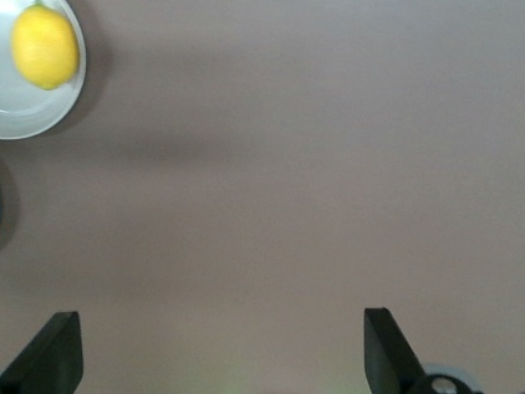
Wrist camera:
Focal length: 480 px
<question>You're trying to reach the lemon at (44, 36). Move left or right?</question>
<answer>Easy: left.</answer>
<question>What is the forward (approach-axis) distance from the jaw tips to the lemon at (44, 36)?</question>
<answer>33.5 centimetres forward.</answer>
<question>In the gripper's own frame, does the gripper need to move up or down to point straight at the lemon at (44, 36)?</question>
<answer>The gripper should go up.</answer>
